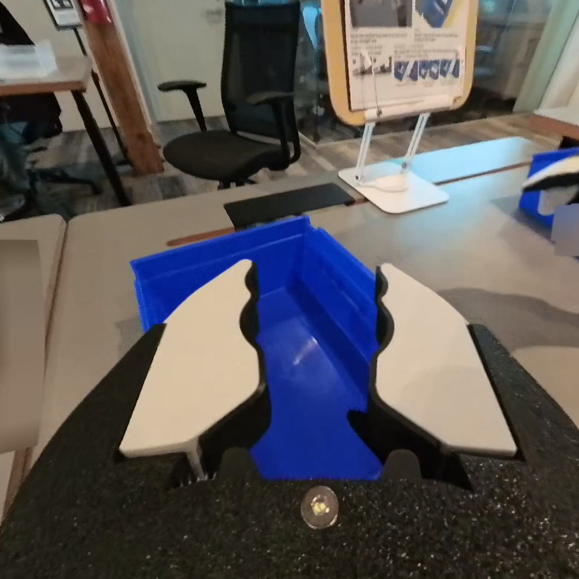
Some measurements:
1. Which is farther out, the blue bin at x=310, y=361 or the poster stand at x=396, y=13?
poster stand
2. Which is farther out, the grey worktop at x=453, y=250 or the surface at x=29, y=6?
surface at x=29, y=6
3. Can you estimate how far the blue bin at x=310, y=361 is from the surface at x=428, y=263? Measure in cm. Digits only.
26.3
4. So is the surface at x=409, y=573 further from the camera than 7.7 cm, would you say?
no
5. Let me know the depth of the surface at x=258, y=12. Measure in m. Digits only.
1.479
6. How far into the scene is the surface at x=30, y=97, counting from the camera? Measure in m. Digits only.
1.382
